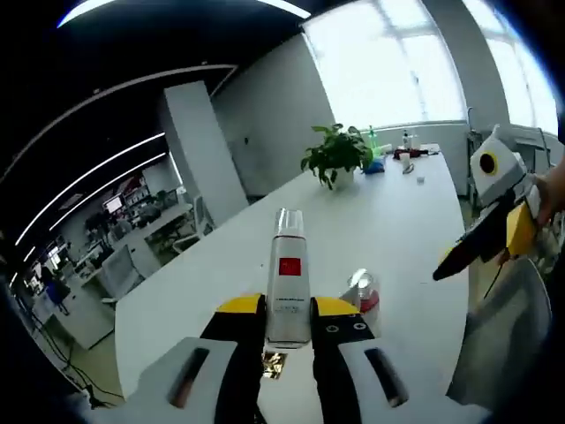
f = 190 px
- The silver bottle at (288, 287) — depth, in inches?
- I'd estimate 4.0 in.
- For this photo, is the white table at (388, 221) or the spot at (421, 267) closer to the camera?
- Should be the spot at (421, 267).
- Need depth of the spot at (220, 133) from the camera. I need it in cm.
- Estimated at 277.7 cm.
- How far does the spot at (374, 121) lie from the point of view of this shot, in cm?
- Estimated at 197.0 cm.
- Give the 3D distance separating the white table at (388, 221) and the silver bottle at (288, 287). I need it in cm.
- Estimated: 60.6 cm.
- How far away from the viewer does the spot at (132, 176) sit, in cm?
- 412.5 cm.
